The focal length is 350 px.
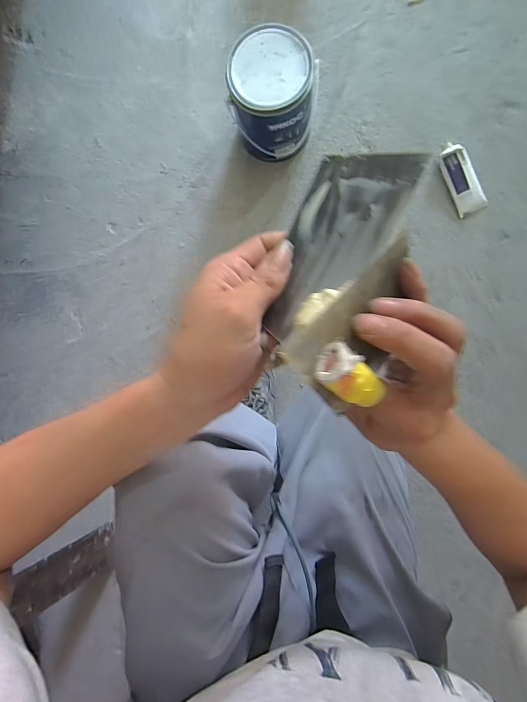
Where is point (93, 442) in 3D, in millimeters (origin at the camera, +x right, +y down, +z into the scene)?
(-112, 60, 232)

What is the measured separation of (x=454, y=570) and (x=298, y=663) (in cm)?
61.7

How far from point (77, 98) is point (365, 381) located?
93.3 centimetres

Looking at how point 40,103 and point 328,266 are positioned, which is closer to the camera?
point 328,266

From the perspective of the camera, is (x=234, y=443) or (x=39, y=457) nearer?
(x=39, y=457)

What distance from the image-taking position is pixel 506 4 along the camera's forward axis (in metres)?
0.679

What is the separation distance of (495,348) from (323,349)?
2.264 feet

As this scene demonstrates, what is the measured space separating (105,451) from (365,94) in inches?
32.09

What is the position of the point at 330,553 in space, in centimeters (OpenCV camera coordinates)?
(8.2, 24.9, 43.2)

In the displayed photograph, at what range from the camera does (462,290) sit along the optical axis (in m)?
0.705

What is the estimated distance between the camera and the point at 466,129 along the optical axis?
69.3 centimetres

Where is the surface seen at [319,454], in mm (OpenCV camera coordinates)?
(72, 132, 450)

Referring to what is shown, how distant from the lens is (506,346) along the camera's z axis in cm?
71.0

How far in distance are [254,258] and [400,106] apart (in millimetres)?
677

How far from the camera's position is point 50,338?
30.54 inches

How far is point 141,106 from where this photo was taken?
0.763 meters

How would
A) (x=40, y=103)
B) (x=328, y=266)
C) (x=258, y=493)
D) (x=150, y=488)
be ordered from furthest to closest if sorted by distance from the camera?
(x=40, y=103) > (x=258, y=493) > (x=150, y=488) > (x=328, y=266)

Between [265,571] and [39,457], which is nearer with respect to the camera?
[39,457]

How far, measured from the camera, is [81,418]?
0.230 meters

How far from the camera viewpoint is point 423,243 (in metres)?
0.708

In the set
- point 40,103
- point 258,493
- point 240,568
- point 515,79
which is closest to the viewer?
point 240,568

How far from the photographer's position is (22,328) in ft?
2.552

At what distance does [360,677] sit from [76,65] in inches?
43.73
